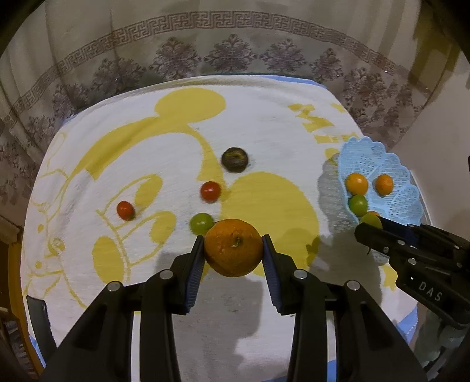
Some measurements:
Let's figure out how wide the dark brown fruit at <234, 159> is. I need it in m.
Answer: About 0.039 m across.
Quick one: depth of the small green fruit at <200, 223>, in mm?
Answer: That's 208 mm.
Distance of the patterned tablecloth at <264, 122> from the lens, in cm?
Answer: Roughly 31.4 cm.
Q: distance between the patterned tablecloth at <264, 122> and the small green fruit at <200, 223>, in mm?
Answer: Roughly 220 mm in a straight line.
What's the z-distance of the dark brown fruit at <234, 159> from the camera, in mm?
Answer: 254 mm or so.
